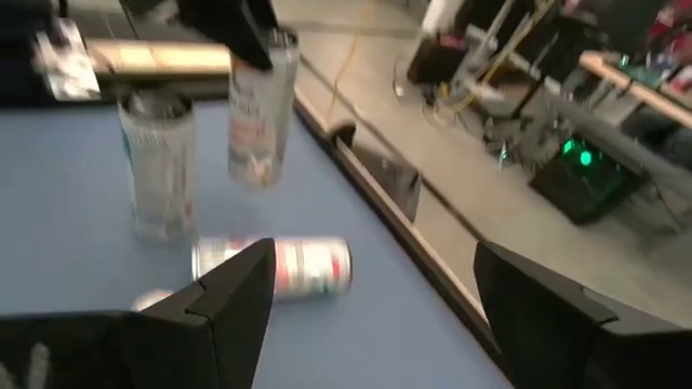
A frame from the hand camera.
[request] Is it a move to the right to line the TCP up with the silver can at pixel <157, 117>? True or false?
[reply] false
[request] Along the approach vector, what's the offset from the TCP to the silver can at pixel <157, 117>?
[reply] approx. 18.8 centimetres
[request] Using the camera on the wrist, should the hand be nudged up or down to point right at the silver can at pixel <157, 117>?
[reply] up
